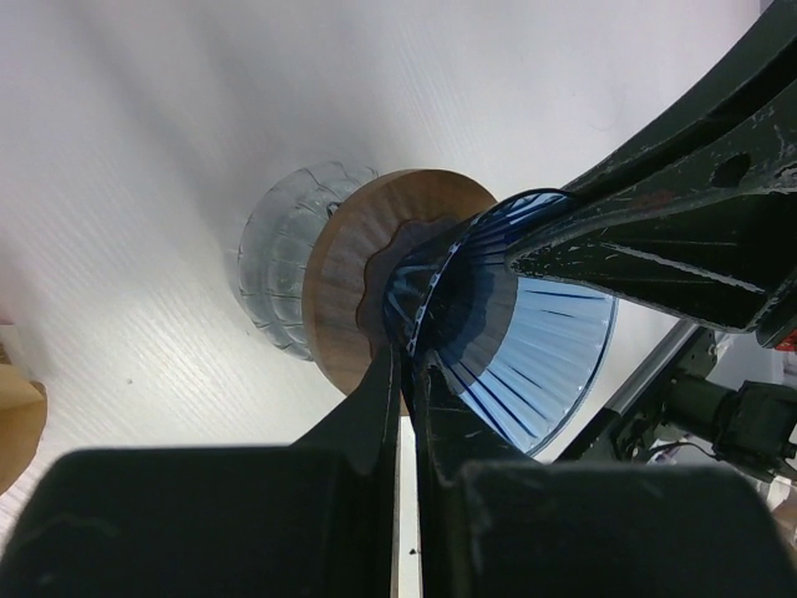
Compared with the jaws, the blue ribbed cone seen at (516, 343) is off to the right.
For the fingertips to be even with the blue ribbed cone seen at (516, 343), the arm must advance 3 centimeters.
